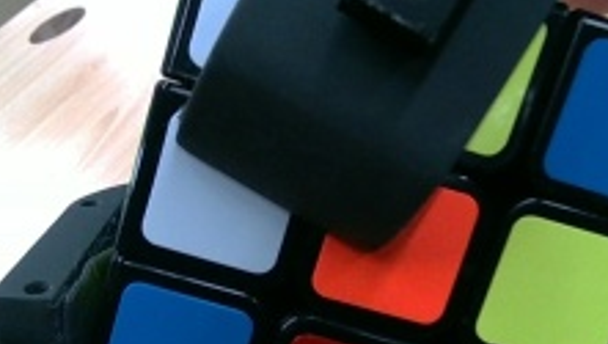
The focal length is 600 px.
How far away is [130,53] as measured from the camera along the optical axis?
37.3 cm

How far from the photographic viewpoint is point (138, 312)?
71 millimetres

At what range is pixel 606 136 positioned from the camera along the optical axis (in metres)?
0.069

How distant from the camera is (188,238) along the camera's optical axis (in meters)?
0.070

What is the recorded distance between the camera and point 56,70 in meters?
0.394

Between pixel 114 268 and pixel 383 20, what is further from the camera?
pixel 114 268

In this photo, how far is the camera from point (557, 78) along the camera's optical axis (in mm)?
67

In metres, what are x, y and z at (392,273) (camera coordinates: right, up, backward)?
(0.010, -0.012, -0.070)

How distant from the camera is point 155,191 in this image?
69 mm

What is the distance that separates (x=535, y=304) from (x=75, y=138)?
28.9 centimetres

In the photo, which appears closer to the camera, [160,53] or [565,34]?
[565,34]

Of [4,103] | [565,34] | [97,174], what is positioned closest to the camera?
[565,34]

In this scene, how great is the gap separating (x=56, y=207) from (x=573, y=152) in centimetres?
25.2

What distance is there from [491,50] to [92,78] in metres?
0.354

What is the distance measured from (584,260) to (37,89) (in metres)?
0.379

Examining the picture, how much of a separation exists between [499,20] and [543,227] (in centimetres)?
3.1

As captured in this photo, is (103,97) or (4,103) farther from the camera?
(4,103)

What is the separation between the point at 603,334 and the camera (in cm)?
7.2

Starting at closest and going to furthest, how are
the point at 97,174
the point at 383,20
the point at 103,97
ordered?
the point at 383,20 → the point at 97,174 → the point at 103,97

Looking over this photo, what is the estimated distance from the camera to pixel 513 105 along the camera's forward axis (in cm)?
6.8

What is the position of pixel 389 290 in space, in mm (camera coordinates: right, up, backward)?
(10, -14, -70)

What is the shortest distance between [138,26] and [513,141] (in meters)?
0.372

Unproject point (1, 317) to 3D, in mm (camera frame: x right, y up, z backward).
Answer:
(-36, -17, -68)
